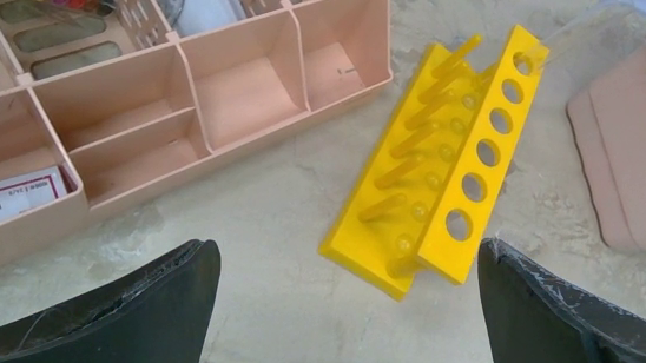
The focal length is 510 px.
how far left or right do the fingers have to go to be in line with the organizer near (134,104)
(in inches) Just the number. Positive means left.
6.0
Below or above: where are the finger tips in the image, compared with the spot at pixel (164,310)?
above
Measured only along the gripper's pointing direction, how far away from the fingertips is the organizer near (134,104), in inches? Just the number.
7.1
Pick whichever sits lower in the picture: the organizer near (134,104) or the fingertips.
the fingertips
